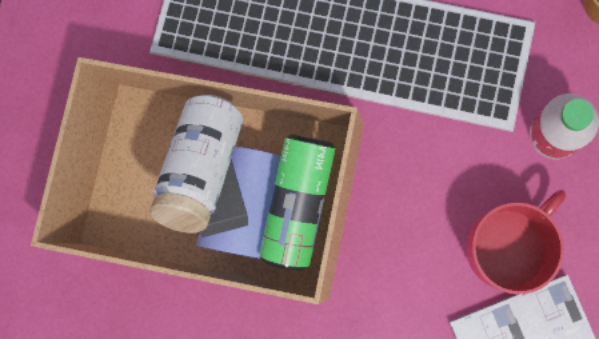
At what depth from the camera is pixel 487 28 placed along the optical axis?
969 millimetres

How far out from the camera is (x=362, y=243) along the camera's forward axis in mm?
980

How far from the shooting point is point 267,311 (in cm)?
98.6

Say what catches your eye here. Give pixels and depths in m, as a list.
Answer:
- jar (196, 164): 0.838 m
- can (296, 202): 0.870 m
- mug (518, 246): 0.953 m

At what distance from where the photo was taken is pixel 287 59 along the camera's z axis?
0.998 metres

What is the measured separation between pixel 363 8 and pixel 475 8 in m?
0.132

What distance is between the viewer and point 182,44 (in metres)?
1.013

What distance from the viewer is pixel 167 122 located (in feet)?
3.347

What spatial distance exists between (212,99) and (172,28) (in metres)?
0.183

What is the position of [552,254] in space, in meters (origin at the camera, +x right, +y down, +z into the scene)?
(0.266, 0.089, 0.895)

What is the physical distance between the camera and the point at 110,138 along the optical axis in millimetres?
1027

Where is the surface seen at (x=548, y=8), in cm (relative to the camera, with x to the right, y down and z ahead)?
(29.1, -18.8, 97.9)

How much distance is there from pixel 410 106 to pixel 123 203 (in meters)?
0.350

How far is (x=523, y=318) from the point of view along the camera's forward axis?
0.931m

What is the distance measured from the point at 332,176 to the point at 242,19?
0.213 m
